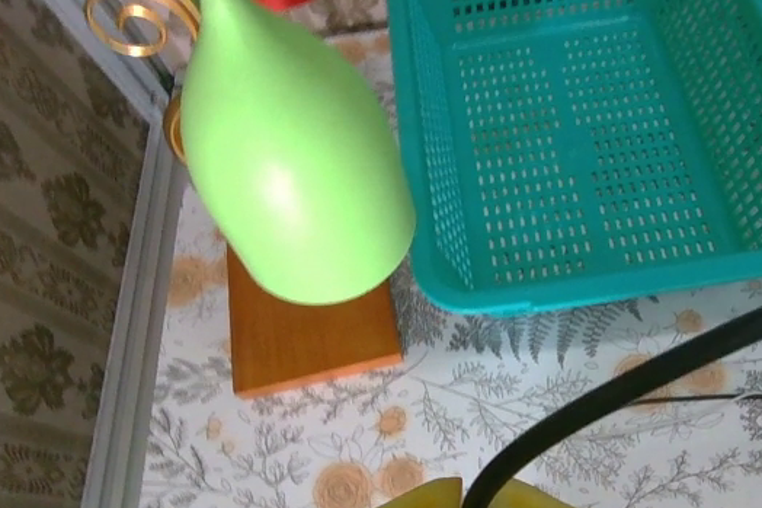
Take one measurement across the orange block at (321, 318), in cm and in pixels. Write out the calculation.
Real size ~ 12.3 cm
Endpoints: (230, 322), (396, 315)
Size in pixels = sqrt((396 - 230)**2 + (322 - 315)**2) = 166 px
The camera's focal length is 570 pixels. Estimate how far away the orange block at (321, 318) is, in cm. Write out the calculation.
Distance = focal length * real size / size in pixels = 570 * 12.3 / 166 = 42.2 cm
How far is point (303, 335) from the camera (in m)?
0.41
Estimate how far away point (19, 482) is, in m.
0.39
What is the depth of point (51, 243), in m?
0.45
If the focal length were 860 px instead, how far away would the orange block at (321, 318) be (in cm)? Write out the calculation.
Distance = focal length * real size / size in pixels = 860 * 12.3 / 166 = 63.7 cm
